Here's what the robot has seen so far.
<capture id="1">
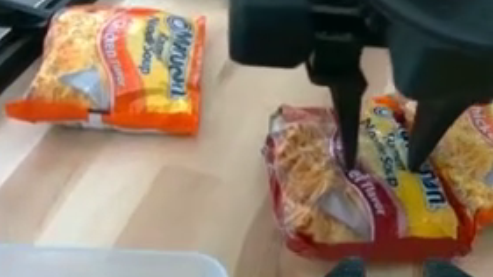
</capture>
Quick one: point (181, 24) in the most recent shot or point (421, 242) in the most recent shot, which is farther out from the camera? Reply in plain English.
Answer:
The farther one is point (181, 24) in the most recent shot.
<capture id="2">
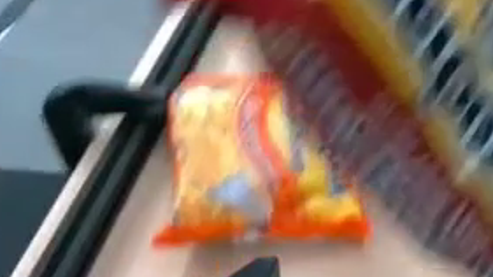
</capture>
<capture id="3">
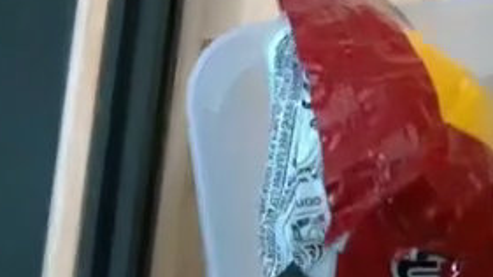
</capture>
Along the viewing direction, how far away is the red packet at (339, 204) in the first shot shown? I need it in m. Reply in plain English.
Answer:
0.320 m from the camera.
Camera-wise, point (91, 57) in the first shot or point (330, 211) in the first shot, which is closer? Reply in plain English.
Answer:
point (330, 211) in the first shot
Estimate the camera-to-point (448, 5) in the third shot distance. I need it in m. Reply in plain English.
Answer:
Roughly 0.200 m.
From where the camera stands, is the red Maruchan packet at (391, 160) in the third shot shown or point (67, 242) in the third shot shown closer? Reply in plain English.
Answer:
The nearer one is the red Maruchan packet at (391, 160) in the third shot shown.
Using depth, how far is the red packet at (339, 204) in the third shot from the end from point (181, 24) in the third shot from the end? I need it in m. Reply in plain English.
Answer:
About 0.218 m apart.
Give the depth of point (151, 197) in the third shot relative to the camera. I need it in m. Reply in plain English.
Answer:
0.216 m or so.
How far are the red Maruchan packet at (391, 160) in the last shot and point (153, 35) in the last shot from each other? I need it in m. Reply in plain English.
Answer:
approx 0.150 m
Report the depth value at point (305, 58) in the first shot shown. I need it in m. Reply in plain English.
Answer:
Around 0.281 m.
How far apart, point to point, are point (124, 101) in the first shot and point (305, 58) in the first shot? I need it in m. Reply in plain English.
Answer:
Close to 0.166 m.
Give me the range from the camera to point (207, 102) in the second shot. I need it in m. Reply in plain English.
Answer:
About 0.363 m.
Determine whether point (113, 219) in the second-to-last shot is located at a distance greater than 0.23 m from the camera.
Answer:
Yep.
